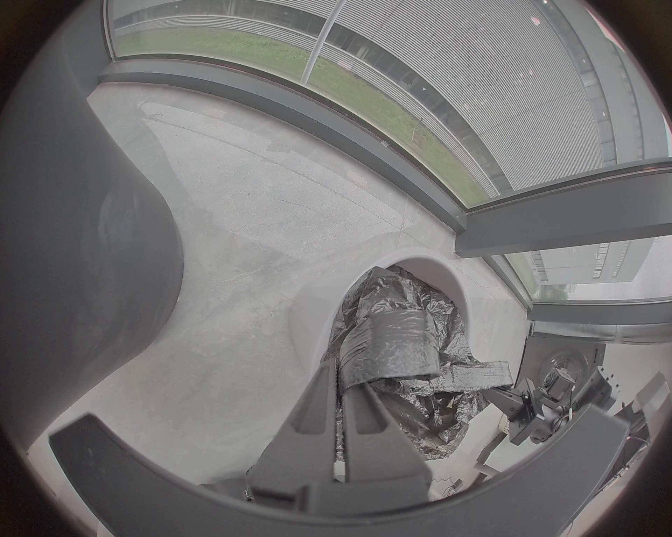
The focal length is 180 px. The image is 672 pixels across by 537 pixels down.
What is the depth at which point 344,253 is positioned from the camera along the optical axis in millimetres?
405

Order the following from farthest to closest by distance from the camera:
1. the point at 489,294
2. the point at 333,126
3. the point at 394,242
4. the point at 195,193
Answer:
1. the point at 489,294
2. the point at 394,242
3. the point at 333,126
4. the point at 195,193

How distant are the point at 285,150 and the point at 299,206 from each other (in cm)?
14.3

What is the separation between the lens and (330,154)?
404 mm

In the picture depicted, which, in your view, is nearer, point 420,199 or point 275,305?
point 275,305

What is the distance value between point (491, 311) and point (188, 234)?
46.70 inches

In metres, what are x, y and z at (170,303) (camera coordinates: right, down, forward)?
(-0.273, 0.056, 0.231)

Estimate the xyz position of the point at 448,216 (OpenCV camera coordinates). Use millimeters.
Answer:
(368, -176, 528)

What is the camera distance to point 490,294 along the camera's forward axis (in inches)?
28.68

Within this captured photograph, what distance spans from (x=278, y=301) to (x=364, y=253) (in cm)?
22.4

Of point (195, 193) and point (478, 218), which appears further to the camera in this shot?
point (478, 218)

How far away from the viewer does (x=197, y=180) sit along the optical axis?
0.282m

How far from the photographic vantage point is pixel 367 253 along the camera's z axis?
0.431 m

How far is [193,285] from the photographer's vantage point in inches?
10.86

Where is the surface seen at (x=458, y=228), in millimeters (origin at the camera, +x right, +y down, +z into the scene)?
(437, -147, 566)

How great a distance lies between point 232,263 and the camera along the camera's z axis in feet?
1.012

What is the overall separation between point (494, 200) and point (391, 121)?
0.426 m

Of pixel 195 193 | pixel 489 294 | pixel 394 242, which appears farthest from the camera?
pixel 489 294

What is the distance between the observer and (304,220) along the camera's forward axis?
0.370 metres

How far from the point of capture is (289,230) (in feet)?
1.169

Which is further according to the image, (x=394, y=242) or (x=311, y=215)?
(x=394, y=242)

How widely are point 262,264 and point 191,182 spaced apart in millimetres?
223

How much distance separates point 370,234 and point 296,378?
370mm
